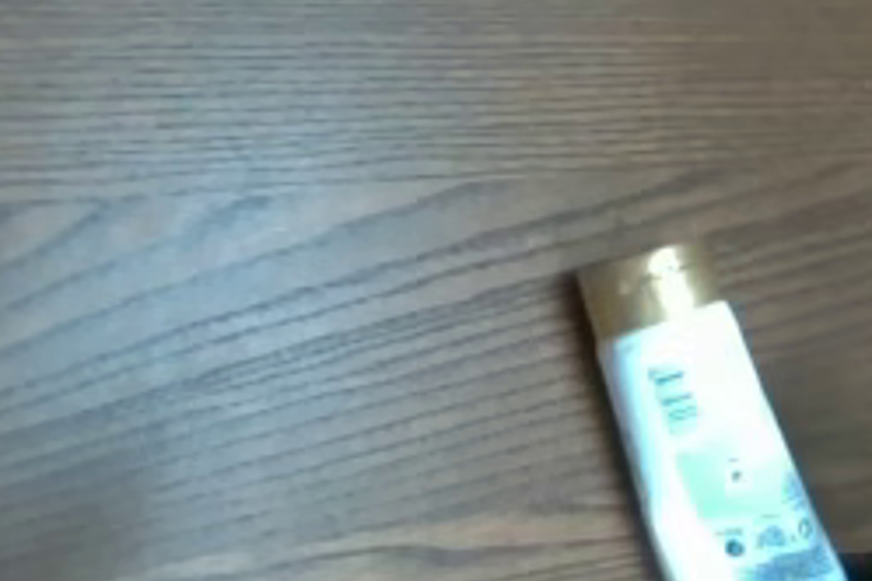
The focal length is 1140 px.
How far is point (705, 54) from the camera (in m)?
0.462
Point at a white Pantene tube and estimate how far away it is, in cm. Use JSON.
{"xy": [740, 540], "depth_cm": 39.5}
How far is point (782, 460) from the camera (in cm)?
40.2
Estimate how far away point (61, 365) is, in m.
0.359
